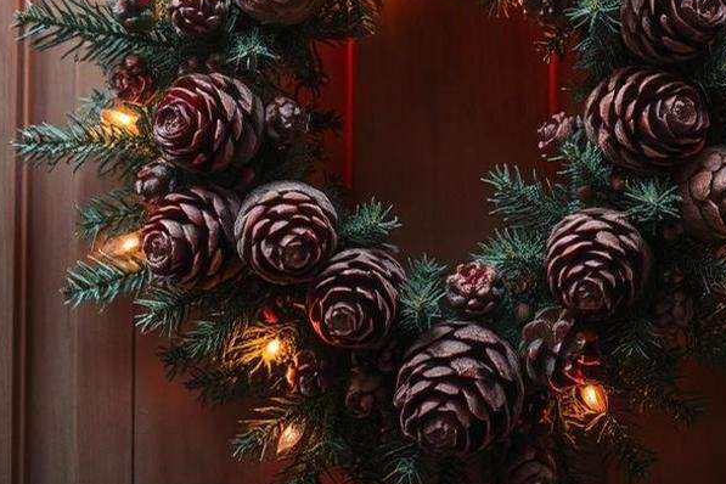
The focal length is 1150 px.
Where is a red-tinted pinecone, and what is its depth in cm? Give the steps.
Location: (459, 389)
Endpoints: (432, 450), (487, 327)
Size in pixels = sqrt((487 - 432)^2 + (450 - 327)^2) = 135 px
True size ≈ 8.4 cm
Depth = focal length * true size / size in pixels = 1150 * 8.4 / 135 = 71.6 cm
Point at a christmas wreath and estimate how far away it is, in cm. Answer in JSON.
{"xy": [568, 235], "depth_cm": 73.1}
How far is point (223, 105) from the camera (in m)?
0.736
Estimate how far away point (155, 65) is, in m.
0.782
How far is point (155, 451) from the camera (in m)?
0.864
